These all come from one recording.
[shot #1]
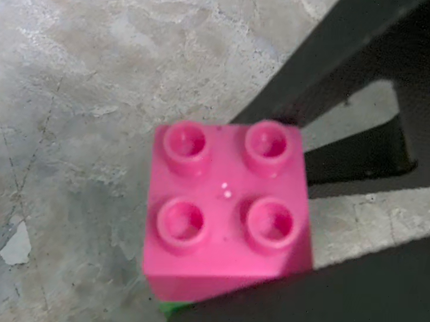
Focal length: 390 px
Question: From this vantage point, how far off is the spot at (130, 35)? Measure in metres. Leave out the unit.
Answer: 0.264

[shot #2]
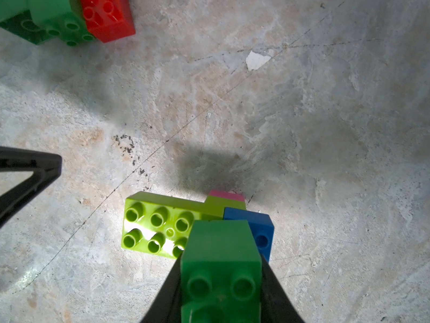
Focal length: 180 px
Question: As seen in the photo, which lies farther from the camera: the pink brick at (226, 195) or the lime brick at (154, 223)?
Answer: pink brick

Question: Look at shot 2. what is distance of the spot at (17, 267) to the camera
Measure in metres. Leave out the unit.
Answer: 0.188

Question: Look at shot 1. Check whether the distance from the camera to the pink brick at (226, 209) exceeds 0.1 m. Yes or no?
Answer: no

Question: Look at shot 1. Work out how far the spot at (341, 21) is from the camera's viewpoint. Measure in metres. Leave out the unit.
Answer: 0.084

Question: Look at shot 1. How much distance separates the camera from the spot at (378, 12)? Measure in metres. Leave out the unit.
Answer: 0.077

